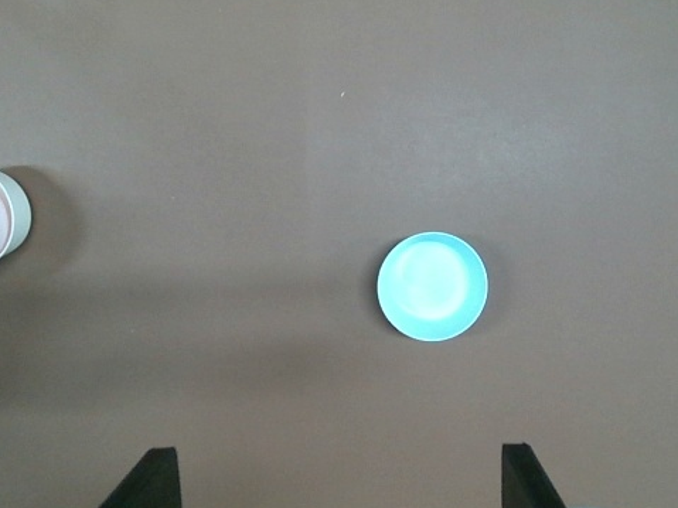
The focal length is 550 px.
In this image, the depth of the spot at pixel [64, 239] is roughly 66 cm.
The distance between the camera and the spot at pixel [9, 232] comes out to 63 cm.
The range from the camera to the spot at pixel [24, 91] is 65 cm.
From where the picture was taken, the spot at pixel [579, 327] is about 62 cm away.
By my estimate, the spot at pixel [648, 432] is 63 cm from the camera.
The estimated distance from the spot at pixel [234, 159] to the spot at pixel [24, 91] is 25 cm.
The camera sees the spot at pixel [227, 477] at a depth of 68 cm.
